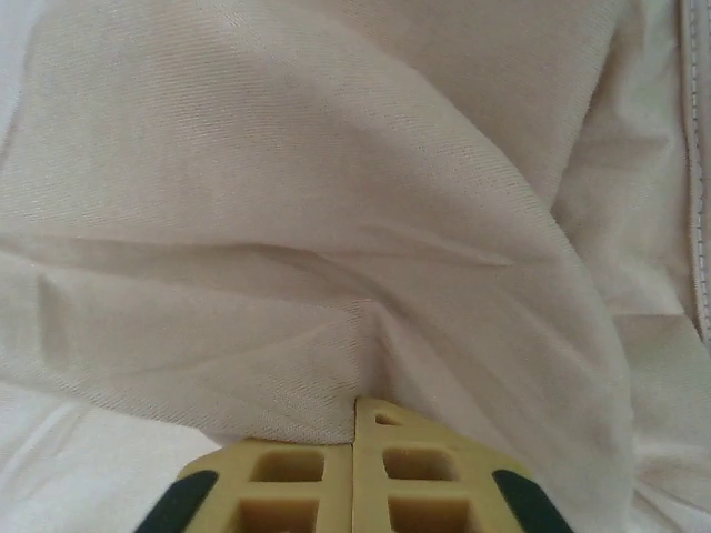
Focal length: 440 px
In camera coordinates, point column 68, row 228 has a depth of 8.9 cm.
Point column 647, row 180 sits 10.6 cm from the camera.
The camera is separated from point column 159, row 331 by 8.7 cm.
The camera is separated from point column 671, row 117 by 10.3 cm.
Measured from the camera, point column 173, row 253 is 9.1 cm away.
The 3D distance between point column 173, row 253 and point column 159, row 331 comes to 1.6 cm.
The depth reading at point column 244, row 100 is 8.2 cm.
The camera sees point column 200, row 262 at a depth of 9.1 cm.
